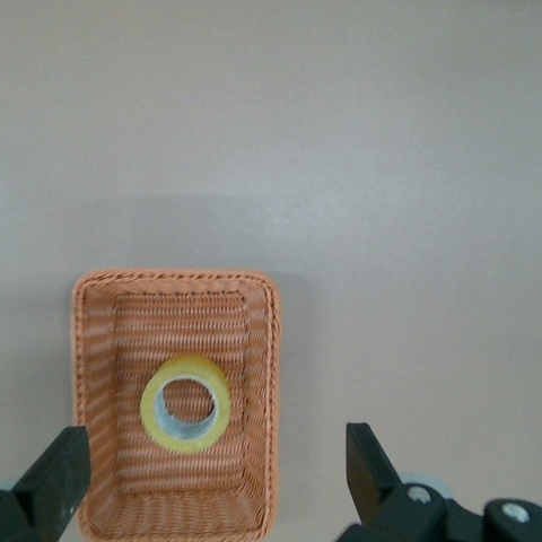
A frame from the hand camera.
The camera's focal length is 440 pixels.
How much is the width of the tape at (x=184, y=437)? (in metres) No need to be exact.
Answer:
0.11 m
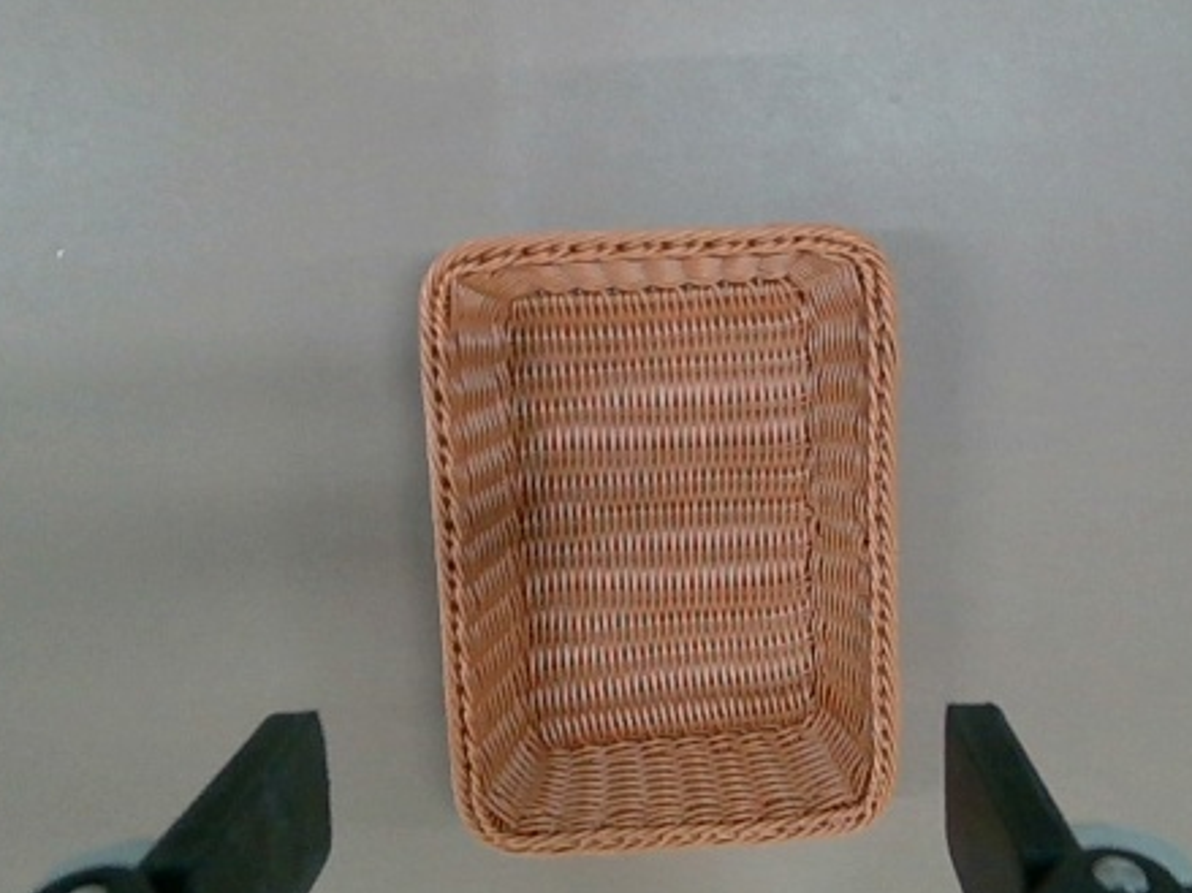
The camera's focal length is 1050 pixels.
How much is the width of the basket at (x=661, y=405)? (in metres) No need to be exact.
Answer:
0.24 m
